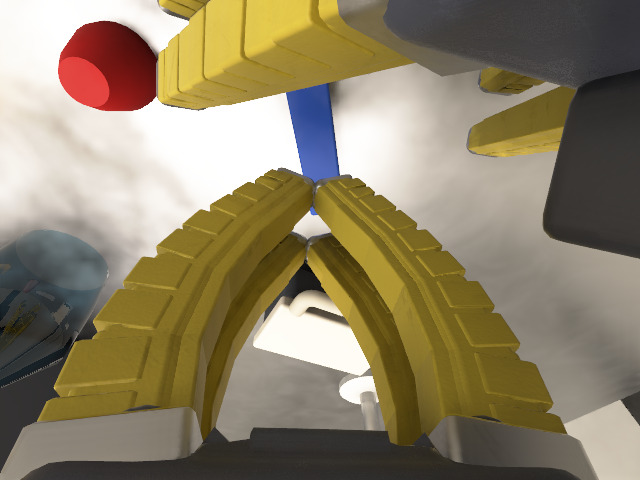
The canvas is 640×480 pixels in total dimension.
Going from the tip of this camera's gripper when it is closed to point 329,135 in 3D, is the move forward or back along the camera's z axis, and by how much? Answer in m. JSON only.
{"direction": "forward", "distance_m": 0.051}

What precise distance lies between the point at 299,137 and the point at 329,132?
0.02 metres

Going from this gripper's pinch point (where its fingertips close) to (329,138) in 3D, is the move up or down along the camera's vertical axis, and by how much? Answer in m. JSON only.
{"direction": "up", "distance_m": 0.053}

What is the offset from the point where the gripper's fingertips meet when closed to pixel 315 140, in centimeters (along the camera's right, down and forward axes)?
(0.2, -5.2, 5.3)

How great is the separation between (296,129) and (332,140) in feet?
0.08

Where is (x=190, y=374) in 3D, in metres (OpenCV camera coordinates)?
(-0.025, 0.026, 0.062)

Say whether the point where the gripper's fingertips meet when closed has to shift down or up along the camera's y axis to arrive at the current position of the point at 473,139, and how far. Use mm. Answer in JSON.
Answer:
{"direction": "up", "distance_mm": 39}

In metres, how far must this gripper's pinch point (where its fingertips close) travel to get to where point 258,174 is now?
0.10

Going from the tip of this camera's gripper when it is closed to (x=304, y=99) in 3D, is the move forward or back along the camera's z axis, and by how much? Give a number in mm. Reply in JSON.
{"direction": "forward", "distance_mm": 38}

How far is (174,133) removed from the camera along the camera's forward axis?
0.678 feet

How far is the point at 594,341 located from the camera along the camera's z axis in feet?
1.21

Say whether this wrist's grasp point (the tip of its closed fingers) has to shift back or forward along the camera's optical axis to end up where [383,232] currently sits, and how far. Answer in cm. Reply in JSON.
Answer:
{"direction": "back", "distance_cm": 4.1}

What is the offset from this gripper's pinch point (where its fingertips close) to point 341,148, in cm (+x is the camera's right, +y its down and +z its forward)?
(1.9, -5.2, 6.9)

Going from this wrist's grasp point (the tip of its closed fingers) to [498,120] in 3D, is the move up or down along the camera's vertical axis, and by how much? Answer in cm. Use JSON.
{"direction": "up", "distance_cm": 3.9}

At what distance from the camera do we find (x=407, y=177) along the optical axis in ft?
0.76

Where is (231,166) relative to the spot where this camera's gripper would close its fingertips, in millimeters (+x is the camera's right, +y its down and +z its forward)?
(-57, -41, 75)

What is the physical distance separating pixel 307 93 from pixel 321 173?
0.167 feet

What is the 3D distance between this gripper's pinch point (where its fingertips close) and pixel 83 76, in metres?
0.13

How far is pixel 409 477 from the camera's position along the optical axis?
0.05 m

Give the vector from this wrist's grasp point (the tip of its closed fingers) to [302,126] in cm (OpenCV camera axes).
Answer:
(-0.6, -5.9, 4.8)
